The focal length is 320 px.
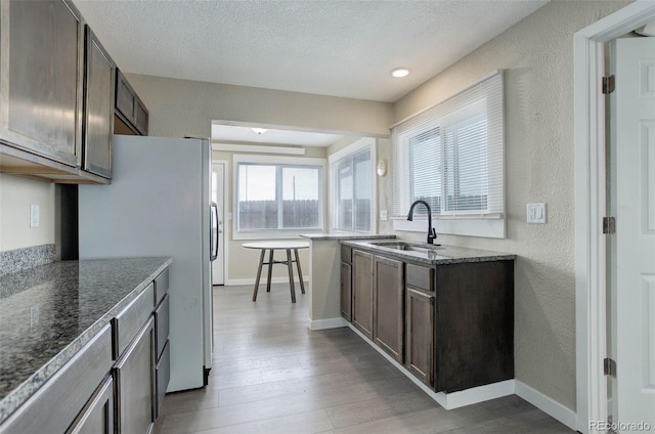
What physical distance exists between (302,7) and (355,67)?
87 centimetres

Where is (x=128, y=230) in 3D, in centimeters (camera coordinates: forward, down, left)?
(205, 9, 126)

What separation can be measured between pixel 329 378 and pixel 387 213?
1.93 metres

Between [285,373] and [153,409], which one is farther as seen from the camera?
[285,373]

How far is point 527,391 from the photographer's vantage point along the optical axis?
2.01 meters

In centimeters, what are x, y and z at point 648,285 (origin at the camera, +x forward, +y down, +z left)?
(162, 34, -161)

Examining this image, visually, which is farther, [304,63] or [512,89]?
[304,63]

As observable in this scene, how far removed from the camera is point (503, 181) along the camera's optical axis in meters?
2.16

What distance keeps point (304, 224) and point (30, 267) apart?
172 inches

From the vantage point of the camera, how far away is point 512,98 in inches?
83.7

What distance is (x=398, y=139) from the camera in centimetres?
343

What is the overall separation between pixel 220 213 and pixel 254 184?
0.75m

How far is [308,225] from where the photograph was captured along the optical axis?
19.5ft

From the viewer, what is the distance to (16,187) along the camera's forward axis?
161 cm

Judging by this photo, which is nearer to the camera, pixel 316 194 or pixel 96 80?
pixel 96 80

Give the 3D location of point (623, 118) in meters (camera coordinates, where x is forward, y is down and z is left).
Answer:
(1.64, -0.50, -1.51)

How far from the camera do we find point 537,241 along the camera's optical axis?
6.39 ft

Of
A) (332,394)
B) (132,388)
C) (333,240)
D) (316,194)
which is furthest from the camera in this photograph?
(316,194)

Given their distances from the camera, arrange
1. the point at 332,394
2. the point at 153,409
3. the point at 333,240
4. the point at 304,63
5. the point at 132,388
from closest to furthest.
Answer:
1. the point at 132,388
2. the point at 153,409
3. the point at 332,394
4. the point at 304,63
5. the point at 333,240

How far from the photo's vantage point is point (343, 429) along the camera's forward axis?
1757mm

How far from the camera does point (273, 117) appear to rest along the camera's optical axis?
314cm

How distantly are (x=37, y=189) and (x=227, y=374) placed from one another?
1691 millimetres

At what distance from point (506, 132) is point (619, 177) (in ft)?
2.26
